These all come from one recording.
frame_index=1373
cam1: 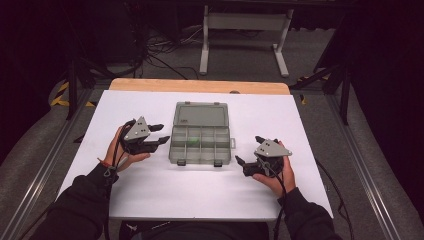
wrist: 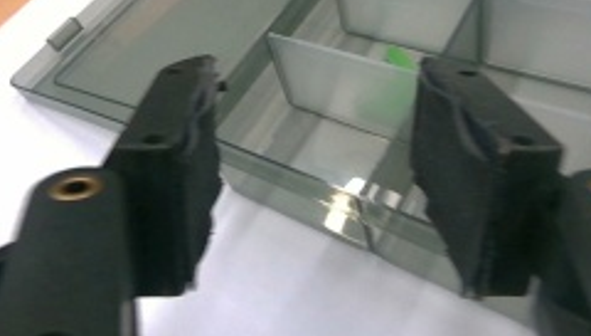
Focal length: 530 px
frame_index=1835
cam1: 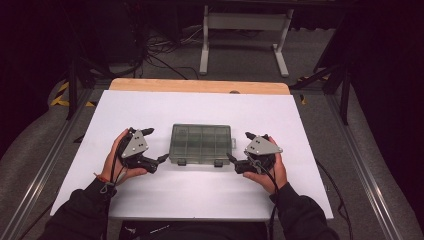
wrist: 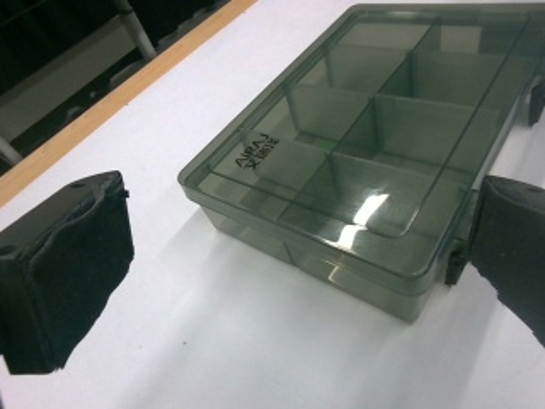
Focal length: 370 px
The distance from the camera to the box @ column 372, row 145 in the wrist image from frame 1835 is 22 centimeters.
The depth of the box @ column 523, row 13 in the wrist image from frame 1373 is 19 centimeters.
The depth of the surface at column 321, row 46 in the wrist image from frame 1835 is 26 centimeters.
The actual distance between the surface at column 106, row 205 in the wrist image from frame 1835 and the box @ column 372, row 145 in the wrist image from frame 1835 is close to 17 centimeters.
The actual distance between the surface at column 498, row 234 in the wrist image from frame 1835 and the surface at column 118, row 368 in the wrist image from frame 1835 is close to 18 centimeters.
